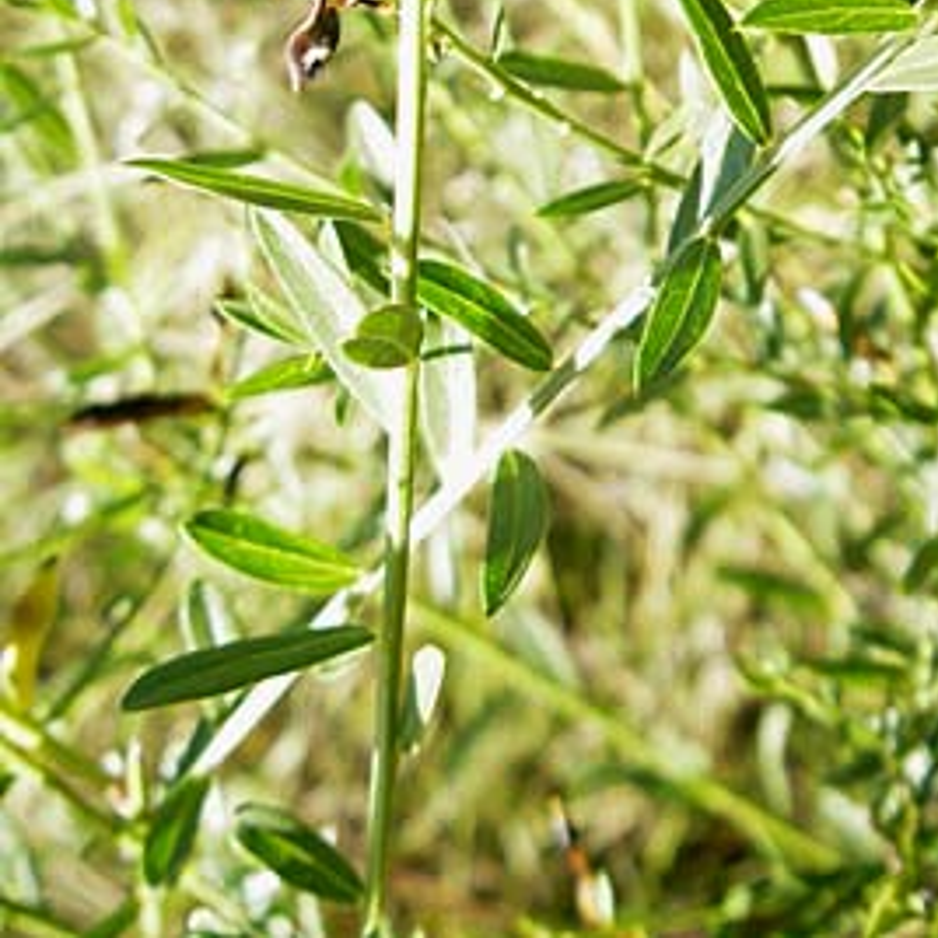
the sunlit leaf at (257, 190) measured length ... 25 mm.
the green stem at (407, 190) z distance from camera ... 364 mm.
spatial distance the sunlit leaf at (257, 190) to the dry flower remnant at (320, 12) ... 19 mm.
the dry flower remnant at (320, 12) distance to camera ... 371 mm.
